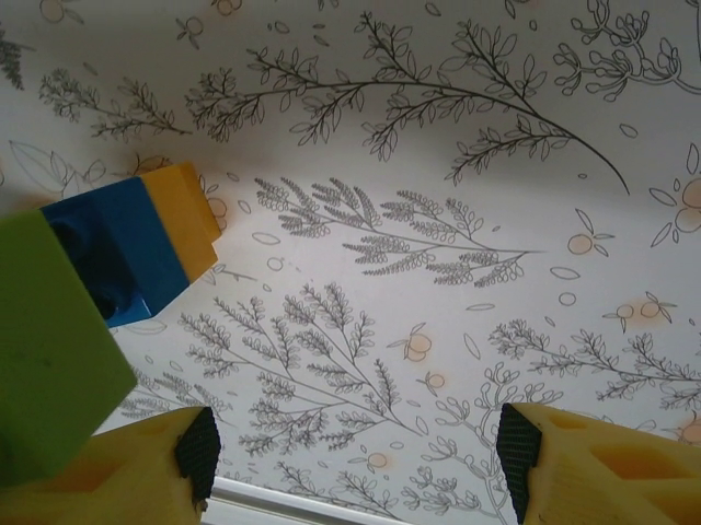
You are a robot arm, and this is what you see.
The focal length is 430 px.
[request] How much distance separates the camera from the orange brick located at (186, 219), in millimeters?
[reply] About 145 mm
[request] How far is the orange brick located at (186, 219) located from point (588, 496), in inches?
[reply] About 5.2 in
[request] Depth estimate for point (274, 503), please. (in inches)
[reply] About 9.0 in
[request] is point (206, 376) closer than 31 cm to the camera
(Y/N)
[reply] Y
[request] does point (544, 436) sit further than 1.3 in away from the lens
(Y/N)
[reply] Y
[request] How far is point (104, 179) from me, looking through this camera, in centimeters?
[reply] About 17.1 cm
